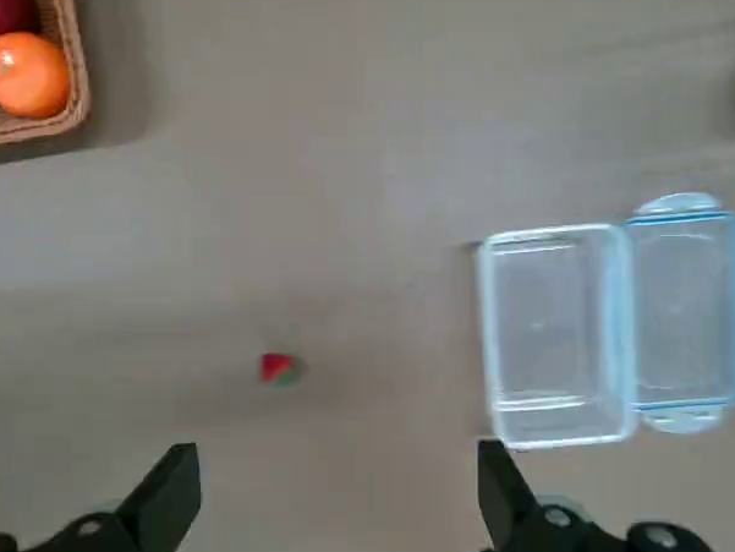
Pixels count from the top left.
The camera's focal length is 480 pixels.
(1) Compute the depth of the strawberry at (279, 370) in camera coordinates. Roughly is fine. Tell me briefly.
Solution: Looks like 484 mm.
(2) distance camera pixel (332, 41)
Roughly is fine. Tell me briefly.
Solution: 464 mm or so.
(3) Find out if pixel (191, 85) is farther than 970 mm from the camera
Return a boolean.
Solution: false
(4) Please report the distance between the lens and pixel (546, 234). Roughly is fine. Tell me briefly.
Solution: 469 mm or so.
